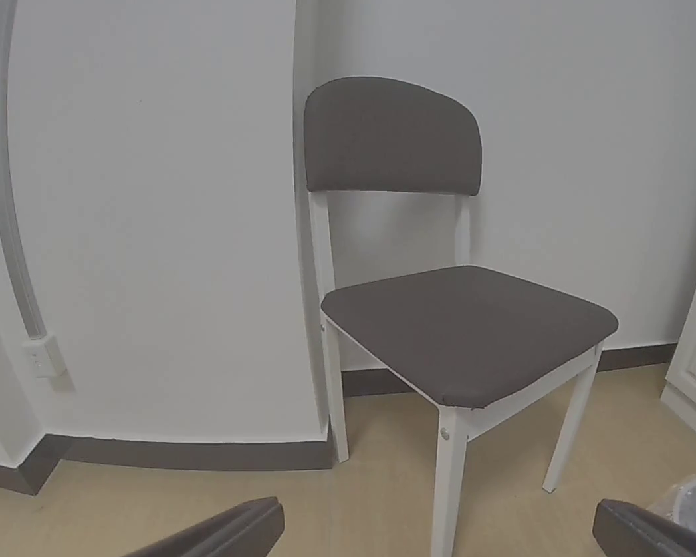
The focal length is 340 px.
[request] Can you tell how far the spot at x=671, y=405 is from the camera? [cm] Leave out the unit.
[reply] 71.7
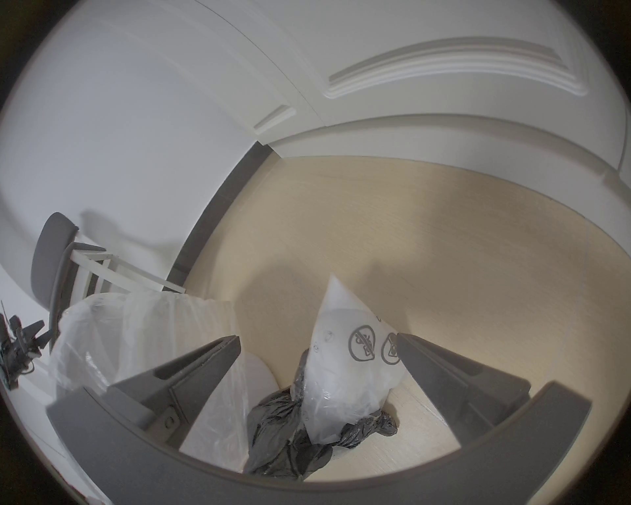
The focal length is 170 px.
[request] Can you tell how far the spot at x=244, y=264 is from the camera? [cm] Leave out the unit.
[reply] 40.1
